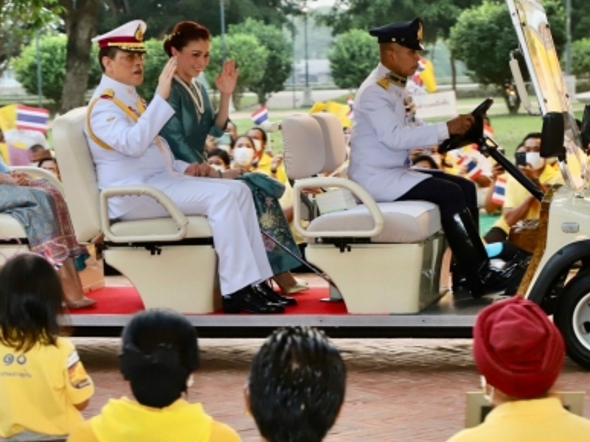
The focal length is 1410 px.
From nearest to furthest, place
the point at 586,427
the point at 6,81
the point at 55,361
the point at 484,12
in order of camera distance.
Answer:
the point at 586,427 → the point at 55,361 → the point at 484,12 → the point at 6,81

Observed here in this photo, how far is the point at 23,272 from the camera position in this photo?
14.4ft

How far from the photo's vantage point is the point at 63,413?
4372mm

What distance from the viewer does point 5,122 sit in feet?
43.3

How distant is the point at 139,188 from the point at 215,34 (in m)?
34.7

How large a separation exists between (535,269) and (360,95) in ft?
4.33

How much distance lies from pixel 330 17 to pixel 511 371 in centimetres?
3925

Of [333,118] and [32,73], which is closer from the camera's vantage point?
[333,118]

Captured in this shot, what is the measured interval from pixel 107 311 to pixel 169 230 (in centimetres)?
66

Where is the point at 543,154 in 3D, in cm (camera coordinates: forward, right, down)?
(696, 122, -33)

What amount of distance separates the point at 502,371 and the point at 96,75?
29.2 meters

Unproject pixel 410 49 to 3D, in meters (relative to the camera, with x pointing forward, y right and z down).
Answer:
(7.58, 0.62, -0.92)

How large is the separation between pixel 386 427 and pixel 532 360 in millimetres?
3376

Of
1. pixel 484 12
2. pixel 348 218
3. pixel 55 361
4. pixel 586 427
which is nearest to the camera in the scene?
pixel 586 427

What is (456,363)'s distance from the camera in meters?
8.02

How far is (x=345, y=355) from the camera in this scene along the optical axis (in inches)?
329

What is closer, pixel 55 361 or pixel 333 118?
pixel 55 361

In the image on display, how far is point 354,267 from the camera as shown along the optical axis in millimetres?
7304

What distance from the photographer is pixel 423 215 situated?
725cm

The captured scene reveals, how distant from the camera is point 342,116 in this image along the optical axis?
12962mm

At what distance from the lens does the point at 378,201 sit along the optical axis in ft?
24.6

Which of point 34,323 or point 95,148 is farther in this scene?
point 95,148

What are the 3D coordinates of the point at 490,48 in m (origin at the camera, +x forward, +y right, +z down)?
(30.63, 4.23, -3.75)
